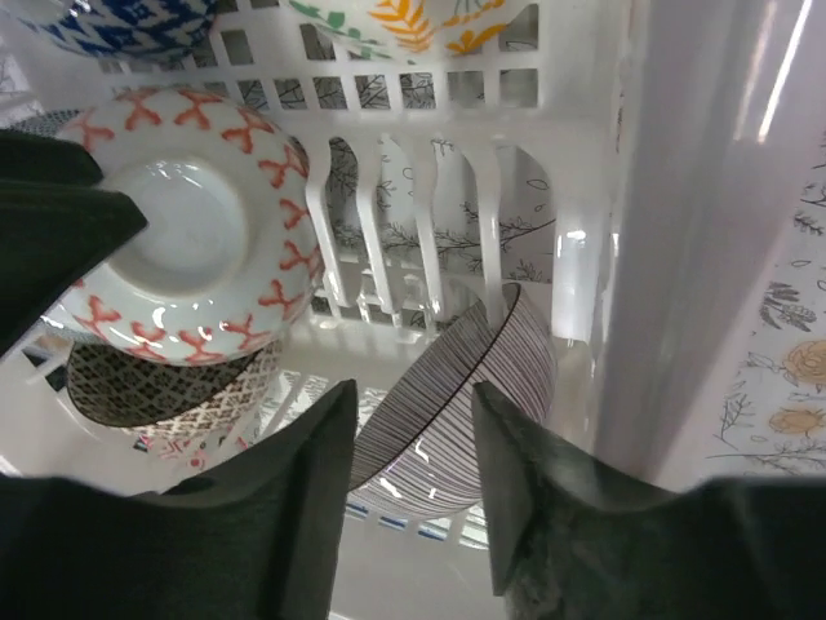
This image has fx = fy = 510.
> Project the fingertip-to-blue-white bowl seen at (x=152, y=31) vector onto the approach axis: how long is it (cm)? Use a full sentence.
Counting only the direction the gripper points, the blue-white bowl seen at (x=152, y=31) is ahead of the jaw tips by 11.7 centimeters.
> Should the hand be moved left or right to match up with the blue-white bowl seen at (x=152, y=31)? Use a full sentence.
With the gripper as reference, the blue-white bowl seen at (x=152, y=31) sits to the left.
> How far away from the viewer does the dark striped bowl seen at (x=414, y=461) sit (cm)? Use a full sentence.
In this image, the depth of the dark striped bowl seen at (x=414, y=461) is roughly 16.1 centimeters.
